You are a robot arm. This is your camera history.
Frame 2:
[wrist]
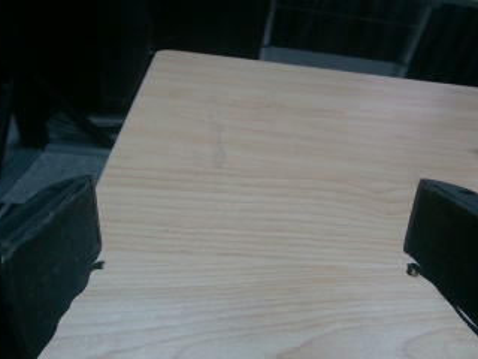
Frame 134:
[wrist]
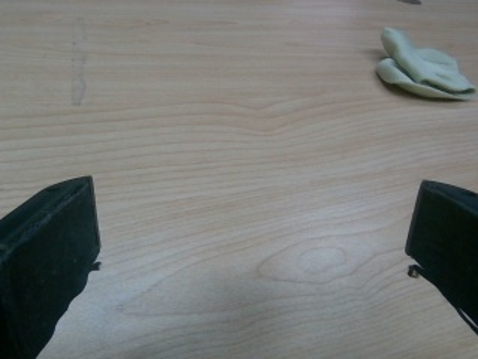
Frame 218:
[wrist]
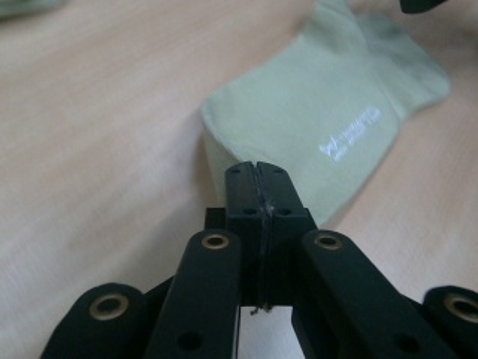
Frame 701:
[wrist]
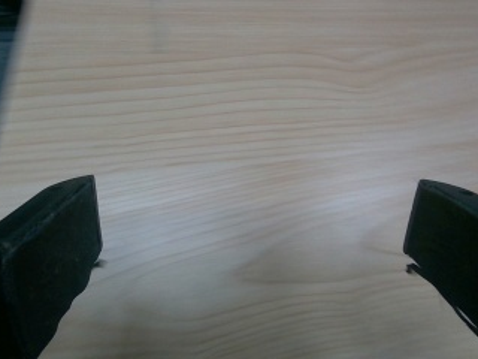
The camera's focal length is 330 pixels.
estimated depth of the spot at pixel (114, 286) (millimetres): 116
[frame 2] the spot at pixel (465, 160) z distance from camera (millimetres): 324
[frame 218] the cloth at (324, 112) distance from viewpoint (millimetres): 165
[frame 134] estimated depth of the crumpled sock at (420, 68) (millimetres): 284
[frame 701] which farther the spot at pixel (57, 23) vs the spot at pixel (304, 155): spot at pixel (57, 23)
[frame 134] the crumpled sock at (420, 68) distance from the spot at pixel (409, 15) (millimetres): 232
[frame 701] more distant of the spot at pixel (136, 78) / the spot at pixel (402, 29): spot at pixel (402, 29)
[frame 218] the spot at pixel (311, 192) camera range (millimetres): 134
